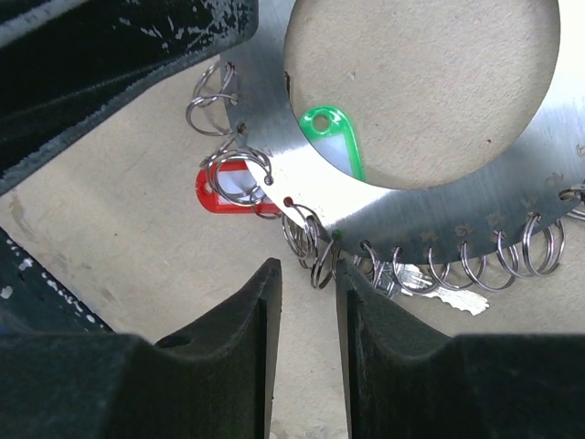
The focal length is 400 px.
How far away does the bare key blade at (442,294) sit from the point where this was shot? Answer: 147 mm
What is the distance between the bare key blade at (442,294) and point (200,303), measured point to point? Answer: 115 mm
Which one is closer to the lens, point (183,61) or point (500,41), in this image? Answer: point (183,61)
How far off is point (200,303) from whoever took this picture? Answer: 198 mm
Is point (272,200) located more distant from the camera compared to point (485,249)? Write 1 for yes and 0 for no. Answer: 1
